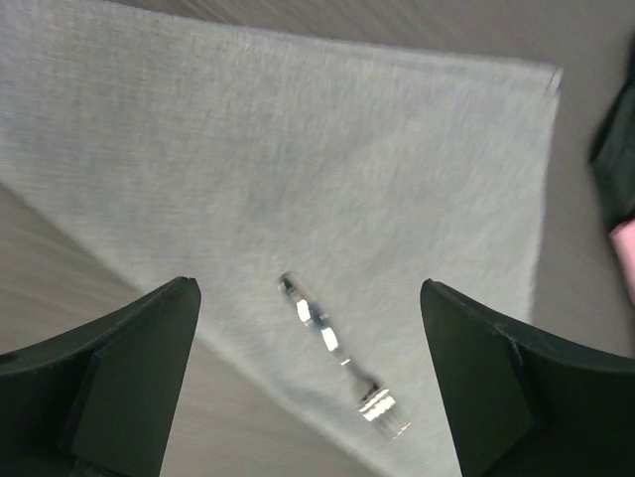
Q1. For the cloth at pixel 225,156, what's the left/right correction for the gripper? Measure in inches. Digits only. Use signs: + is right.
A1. -2.1

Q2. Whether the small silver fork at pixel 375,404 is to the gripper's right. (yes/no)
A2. Yes.

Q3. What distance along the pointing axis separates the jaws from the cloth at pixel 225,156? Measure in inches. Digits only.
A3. 4.4

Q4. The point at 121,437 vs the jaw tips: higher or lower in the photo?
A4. Lower.

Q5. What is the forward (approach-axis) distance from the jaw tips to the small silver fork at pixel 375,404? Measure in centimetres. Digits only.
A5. 1.6

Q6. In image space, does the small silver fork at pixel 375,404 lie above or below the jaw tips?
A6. Below.

